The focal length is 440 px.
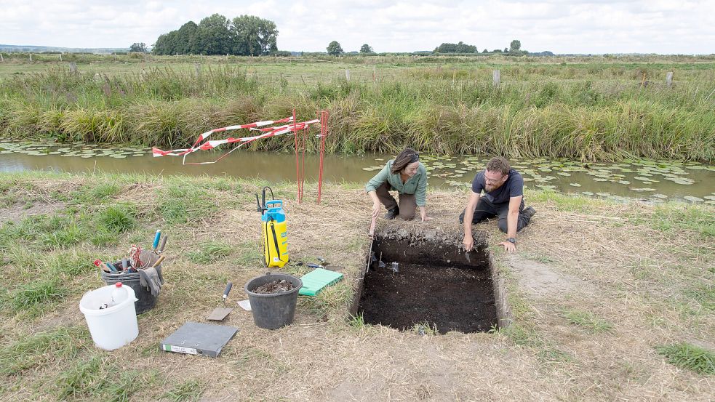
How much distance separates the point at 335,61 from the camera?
42.2 meters

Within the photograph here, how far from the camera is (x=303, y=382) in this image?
2.50m

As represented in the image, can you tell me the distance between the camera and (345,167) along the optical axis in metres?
8.98

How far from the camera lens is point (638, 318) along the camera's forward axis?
3.10m

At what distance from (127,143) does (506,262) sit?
956 cm

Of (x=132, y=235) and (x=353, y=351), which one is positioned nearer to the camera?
(x=353, y=351)

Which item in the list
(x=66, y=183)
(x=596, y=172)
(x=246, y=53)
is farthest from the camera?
(x=246, y=53)

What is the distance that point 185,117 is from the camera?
32.9 ft

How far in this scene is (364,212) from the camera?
5215mm

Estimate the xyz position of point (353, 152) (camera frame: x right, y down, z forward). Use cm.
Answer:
(-8, -110, 980)

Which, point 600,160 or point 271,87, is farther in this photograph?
point 271,87

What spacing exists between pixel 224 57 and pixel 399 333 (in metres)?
42.8

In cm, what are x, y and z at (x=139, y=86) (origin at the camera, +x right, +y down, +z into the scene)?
(-577, -304, 1152)

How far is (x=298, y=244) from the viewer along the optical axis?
4.36 m

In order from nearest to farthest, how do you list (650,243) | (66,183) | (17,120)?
(650,243), (66,183), (17,120)

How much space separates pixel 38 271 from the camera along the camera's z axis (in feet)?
12.2

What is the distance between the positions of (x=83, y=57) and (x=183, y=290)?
1472 inches

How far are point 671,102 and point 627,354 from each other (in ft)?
31.2

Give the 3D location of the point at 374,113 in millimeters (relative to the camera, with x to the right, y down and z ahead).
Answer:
(375, -1974, 9773)

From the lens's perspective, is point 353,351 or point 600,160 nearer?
point 353,351

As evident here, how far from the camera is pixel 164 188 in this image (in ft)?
17.9

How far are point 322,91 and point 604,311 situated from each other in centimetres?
905

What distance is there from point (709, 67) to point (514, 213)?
31801mm
